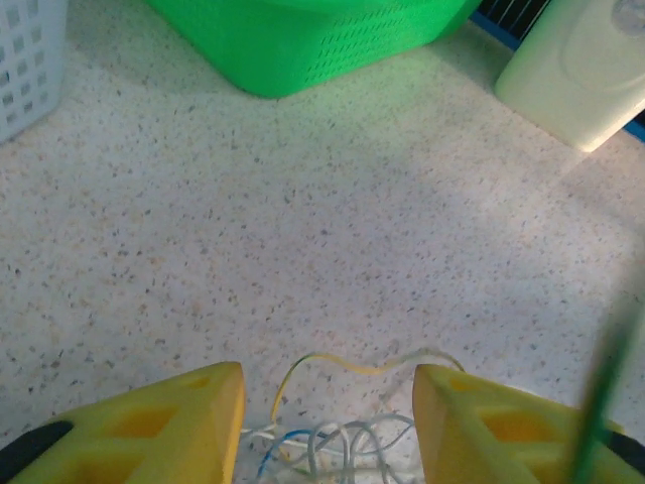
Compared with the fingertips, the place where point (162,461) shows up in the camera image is lower.
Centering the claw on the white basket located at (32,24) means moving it 0.133 m to the left and 0.080 m up.
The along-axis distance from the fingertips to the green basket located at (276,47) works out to 0.200 m.
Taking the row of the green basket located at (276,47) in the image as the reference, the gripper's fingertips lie below it.
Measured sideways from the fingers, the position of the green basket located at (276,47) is 0.033 m to the left.
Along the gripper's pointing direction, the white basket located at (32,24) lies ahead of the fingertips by 0.128 m.
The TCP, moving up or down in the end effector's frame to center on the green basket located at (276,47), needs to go 0.070 m up.
